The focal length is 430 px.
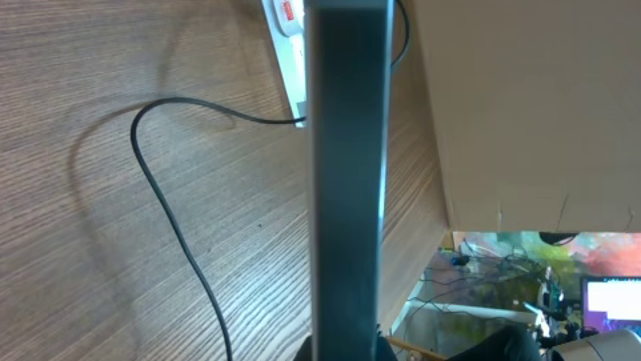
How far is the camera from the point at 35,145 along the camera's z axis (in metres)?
0.29

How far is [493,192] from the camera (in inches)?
33.33

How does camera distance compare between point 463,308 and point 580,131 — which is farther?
point 463,308

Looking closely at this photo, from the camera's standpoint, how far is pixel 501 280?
2.40 metres

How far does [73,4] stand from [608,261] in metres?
2.57

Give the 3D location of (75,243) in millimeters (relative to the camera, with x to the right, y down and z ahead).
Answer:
(-169, 44, 306)

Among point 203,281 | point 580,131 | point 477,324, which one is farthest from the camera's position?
point 477,324

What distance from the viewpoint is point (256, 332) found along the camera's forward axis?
445 mm

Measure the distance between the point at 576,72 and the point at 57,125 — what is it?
0.73 metres

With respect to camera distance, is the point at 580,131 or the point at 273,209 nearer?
the point at 273,209

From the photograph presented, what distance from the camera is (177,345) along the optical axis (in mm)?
368

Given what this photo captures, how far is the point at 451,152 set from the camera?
0.86 meters

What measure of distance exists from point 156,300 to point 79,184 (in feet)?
0.36

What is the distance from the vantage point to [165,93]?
369 mm

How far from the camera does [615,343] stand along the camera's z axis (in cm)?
11.7

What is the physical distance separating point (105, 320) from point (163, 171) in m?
0.12

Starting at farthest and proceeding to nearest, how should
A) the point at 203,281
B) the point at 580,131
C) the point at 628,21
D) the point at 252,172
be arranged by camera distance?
1. the point at 580,131
2. the point at 628,21
3. the point at 252,172
4. the point at 203,281

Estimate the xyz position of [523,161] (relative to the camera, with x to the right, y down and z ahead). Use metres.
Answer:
(0.382, -0.035, 0.792)

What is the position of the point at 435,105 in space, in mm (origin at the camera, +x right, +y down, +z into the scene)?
(226, -146, 844)

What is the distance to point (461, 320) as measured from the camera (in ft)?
7.35

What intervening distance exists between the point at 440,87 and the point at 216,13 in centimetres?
52.2

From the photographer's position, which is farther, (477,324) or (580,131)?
(477,324)

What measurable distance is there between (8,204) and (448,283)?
8.320 feet
